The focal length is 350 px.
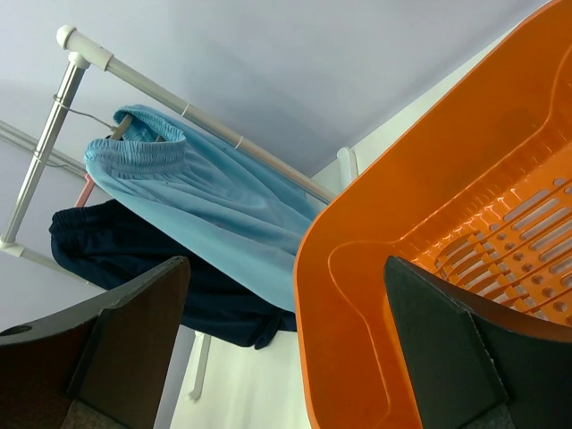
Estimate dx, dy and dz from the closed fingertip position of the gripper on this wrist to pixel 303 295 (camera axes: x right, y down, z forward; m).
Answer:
(0.017, 0.064, 0.231)

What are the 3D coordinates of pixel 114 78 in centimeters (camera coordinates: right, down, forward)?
(-37.5, -30.0, 74.3)

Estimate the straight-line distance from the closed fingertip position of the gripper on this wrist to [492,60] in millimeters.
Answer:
303

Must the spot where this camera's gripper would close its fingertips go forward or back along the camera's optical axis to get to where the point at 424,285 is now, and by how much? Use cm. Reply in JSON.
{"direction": "back", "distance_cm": 4.1}

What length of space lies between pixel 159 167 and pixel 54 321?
435 mm

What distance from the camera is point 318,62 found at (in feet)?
2.20

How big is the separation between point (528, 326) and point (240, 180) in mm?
594

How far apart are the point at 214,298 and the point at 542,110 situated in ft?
1.64

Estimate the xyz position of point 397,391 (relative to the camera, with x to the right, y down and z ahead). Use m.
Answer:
(0.112, 0.180, 0.363)

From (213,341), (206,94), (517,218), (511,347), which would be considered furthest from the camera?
(213,341)

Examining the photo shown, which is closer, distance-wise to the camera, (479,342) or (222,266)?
(479,342)

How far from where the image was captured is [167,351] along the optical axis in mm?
124

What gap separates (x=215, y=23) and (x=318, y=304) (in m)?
0.54

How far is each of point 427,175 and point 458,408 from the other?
0.34 meters

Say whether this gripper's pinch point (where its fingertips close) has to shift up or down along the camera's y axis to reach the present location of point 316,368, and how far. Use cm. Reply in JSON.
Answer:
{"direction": "down", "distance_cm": 11.7}

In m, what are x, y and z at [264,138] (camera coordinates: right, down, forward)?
(-0.058, -0.188, 0.831)

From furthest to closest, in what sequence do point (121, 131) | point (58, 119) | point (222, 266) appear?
point (121, 131) > point (58, 119) > point (222, 266)

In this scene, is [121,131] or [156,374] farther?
[121,131]

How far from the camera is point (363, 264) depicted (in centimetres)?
44.9

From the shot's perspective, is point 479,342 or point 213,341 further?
point 213,341

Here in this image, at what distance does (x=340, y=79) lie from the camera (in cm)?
69.2

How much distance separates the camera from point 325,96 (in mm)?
726

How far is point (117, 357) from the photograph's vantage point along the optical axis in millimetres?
88

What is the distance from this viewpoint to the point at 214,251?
0.45 m

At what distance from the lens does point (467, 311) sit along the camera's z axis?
86 mm

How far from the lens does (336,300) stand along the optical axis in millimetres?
409

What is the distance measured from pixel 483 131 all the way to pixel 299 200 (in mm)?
403
